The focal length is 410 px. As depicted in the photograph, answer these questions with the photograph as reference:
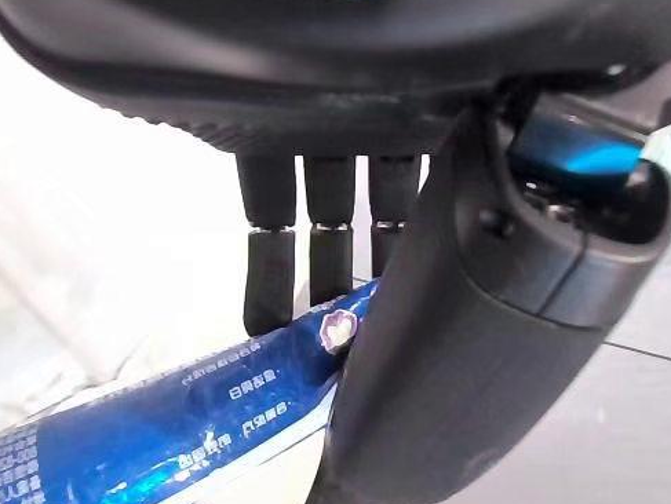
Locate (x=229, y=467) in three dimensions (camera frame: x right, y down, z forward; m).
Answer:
(-0.024, 0.050, 0.099)

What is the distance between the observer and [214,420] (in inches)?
3.94

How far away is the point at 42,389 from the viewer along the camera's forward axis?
0.22 m

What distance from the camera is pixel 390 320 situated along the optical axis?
64mm

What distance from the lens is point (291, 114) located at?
0.06 m

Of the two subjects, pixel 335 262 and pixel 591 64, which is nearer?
pixel 591 64

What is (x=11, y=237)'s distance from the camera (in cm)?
20.4

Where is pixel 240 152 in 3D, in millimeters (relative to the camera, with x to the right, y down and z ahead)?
(-20, -22, 95)

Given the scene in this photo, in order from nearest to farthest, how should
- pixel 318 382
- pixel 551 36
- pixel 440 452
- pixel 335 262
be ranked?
1. pixel 551 36
2. pixel 440 452
3. pixel 318 382
4. pixel 335 262

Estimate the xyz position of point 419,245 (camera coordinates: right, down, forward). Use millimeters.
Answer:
(12, -1, 57)

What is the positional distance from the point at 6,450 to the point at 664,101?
4.97 inches

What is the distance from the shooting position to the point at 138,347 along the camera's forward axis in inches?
11.13

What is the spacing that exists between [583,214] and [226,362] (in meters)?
0.09

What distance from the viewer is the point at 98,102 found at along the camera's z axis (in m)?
0.07

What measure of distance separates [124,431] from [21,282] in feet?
0.49

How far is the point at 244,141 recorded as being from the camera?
0.269ft

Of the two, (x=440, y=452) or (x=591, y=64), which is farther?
(x=440, y=452)

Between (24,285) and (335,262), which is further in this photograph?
(24,285)

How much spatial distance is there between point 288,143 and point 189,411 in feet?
0.22

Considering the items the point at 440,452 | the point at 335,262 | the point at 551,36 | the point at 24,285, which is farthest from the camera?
the point at 24,285

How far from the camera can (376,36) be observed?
4.6 cm

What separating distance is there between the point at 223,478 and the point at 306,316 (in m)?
0.05

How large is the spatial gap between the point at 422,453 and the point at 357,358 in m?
0.02
